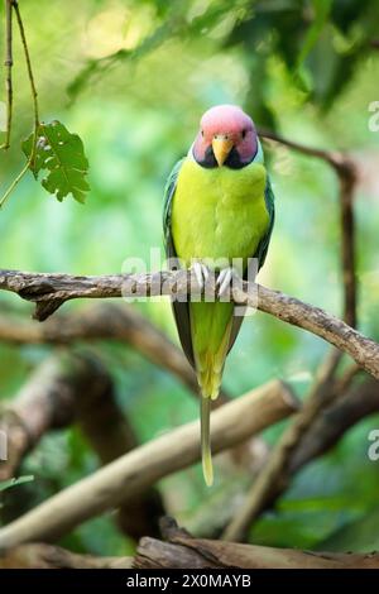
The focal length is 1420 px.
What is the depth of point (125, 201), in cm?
162.7
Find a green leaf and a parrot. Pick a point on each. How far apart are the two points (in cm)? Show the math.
Green leaf: at (60, 161), depth ≈ 104.6 cm
Parrot: at (212, 234), depth ≈ 118.1 cm
Offset in the image plane ≈ 12.4 cm
Depth offset = 118.1 - 104.6 = 13.5 cm
Straight-line distance = √(offset in the image plane² + depth offset²) = √(12.4² + 13.5²) = 18.3 cm
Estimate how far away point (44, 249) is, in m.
1.611
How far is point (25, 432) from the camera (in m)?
1.412
